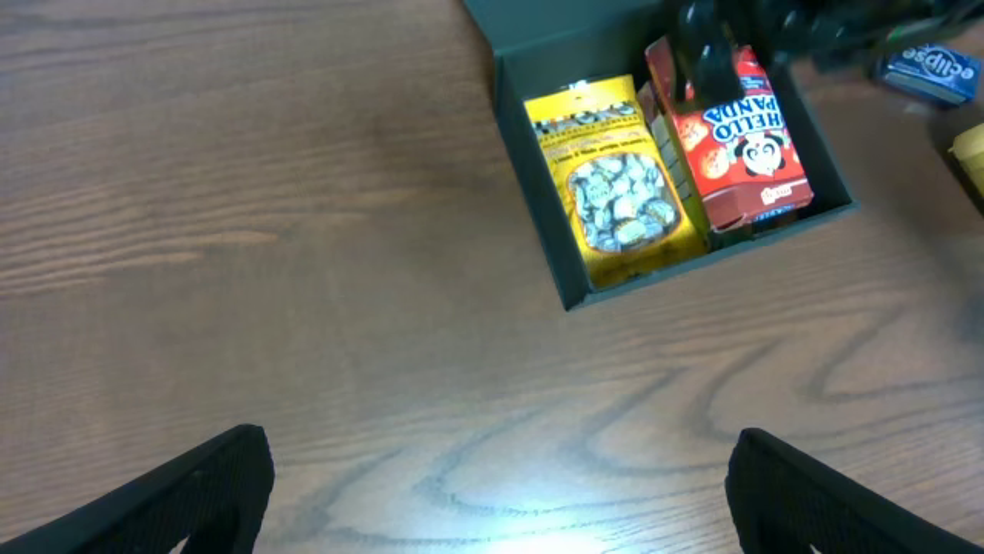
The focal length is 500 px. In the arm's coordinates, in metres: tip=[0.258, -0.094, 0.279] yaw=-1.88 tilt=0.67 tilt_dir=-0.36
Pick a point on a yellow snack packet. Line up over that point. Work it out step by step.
Yellow snack packet: pixel (637, 236)
Where the gripper would land: (477, 403)
Offset right in the picture ≈ 0.117 m
Offset up in the picture ≈ 0.124 m
Picture right, in the arm's axes = (cos(yaw), sin(yaw)) = (cos(-1.88), sin(-1.88)) = (-0.304, -0.953)
Picture up, in the arm's axes = (-sin(yaw), cos(yaw)) = (0.953, -0.304)
Move = offset right × picture right + offset up × picture up = 0.117 × (-0.304, -0.953) + 0.124 × (0.953, -0.304) = (0.083, -0.149) m
Target = tip + move = (0.258, -0.094) + (0.083, -0.149) = (0.341, -0.243) m
Distance to move = √(0.083² + (-0.149)²) = 0.171 m
Already lined up (within 0.02 m)? 0.171 ≥ 0.02, so no
